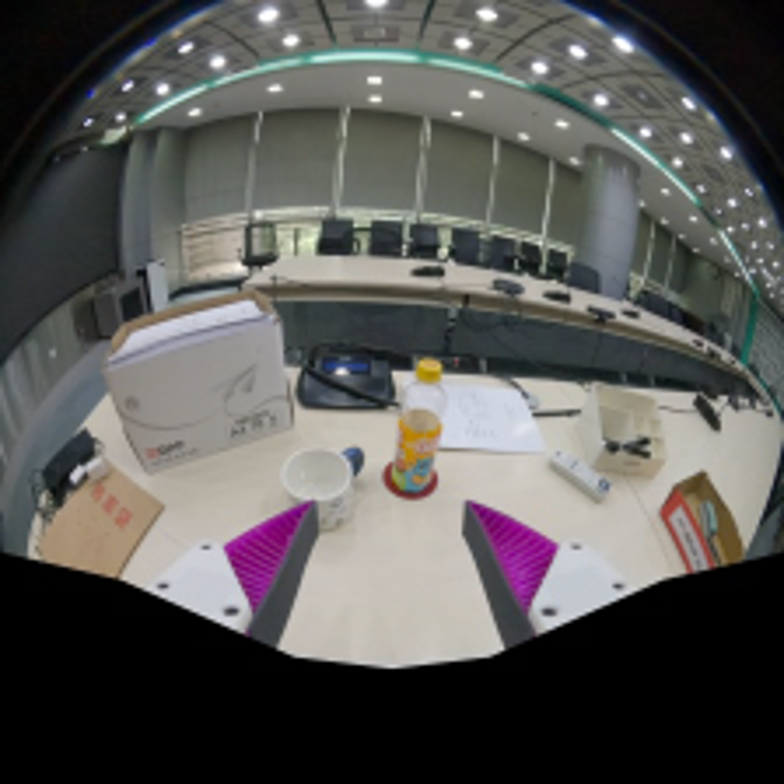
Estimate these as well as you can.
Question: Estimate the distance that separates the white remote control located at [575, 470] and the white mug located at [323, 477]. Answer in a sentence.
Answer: The vector from the white remote control located at [575, 470] to the white mug located at [323, 477] has a length of 44.6 centimeters.

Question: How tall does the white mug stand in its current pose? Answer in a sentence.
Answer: The white mug stands 8.0 centimeters high.

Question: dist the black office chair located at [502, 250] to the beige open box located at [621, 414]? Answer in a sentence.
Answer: distance from the black office chair located at [502, 250] to the beige open box located at [621, 414] is roughly 521.1 centimeters

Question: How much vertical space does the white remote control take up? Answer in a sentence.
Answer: The white remote control rises 2.7 centimeters from the table.

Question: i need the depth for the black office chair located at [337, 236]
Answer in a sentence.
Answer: The black office chair located at [337, 236] is at a depth of 404.3 centimeters.

